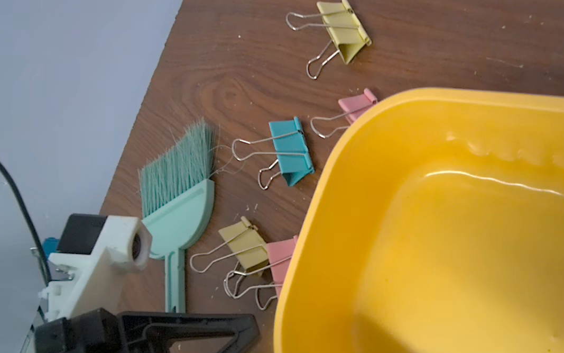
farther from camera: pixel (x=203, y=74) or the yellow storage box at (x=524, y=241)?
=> It would be pixel (x=203, y=74).
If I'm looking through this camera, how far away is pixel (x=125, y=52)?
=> Somewhere near 54.0 cm.
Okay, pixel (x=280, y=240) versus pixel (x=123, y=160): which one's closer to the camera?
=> Pretty sure it's pixel (x=280, y=240).
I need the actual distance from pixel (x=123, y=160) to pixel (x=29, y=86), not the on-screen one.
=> Straight line: 12.5 cm.
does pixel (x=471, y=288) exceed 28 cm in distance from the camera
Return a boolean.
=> false
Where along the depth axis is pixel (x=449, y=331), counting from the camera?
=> Pixel (x=449, y=331) sits about 18.3 cm away.
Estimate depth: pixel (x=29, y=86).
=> 49.9 cm or so.
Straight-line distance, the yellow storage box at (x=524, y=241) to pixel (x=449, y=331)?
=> Straight line: 6.2 cm.
